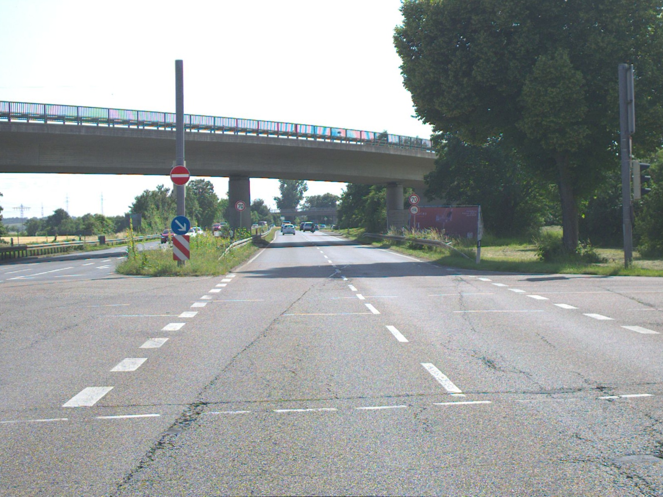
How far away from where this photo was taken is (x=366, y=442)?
9982mm

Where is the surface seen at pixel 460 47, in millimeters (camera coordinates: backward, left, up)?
(-52175, -4760, 7352)

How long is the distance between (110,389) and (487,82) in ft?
134

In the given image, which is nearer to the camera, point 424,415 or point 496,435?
point 496,435

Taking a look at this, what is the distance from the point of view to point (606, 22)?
5086 centimetres

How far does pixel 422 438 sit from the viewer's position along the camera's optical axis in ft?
33.5

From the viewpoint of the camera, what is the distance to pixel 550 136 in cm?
5374

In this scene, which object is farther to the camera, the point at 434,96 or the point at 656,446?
the point at 434,96

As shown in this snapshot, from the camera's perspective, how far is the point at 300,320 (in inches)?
882

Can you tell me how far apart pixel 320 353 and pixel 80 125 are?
193 feet

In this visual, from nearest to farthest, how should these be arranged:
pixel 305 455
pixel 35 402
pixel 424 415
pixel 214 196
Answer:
1. pixel 305 455
2. pixel 424 415
3. pixel 35 402
4. pixel 214 196

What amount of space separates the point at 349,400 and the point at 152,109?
67.8 m

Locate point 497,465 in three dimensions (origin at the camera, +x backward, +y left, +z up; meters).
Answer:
(-8.98, -1.05, -1.36)

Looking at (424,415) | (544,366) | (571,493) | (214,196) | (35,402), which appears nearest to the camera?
(571,493)

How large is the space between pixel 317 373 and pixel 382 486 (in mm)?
6283

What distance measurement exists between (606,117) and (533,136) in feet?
11.4

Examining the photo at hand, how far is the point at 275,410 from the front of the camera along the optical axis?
455 inches

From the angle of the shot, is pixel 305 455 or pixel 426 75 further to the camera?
pixel 426 75

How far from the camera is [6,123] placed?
69.0 m

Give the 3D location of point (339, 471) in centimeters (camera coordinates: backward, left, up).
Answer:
(-882, -5, -137)

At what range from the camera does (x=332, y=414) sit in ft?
37.5

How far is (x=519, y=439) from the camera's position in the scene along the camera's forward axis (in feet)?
33.2

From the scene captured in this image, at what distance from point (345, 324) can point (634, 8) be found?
105 feet
